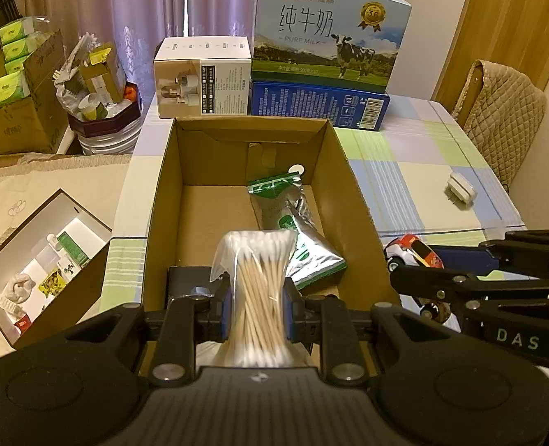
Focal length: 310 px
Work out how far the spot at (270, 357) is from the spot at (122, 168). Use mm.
~889 millimetres
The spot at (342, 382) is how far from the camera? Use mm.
Estimated at 59 millimetres.
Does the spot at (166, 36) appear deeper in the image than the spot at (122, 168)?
Yep
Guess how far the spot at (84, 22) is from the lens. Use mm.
Somewhere near 1112 millimetres.
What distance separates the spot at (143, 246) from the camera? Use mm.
Depth: 396 millimetres.
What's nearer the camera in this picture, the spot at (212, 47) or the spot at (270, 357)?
The spot at (270, 357) is closer to the camera.
